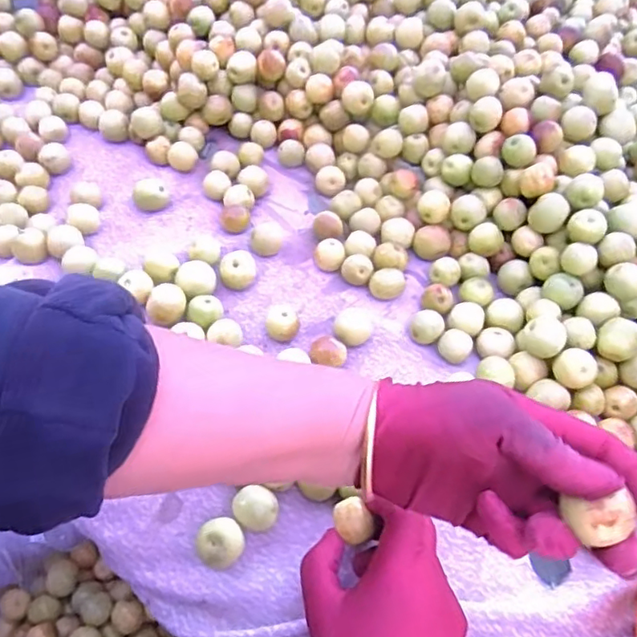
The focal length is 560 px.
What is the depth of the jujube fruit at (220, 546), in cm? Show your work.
Endpoints: (220, 517), (220, 570)
Actual size ≈ 3.5 cm
Apparent size = 570 - 517 = 53 px
Depth = focal length · actual size / apparent size = 560 · 3.5 / 53 = 37.0 cm
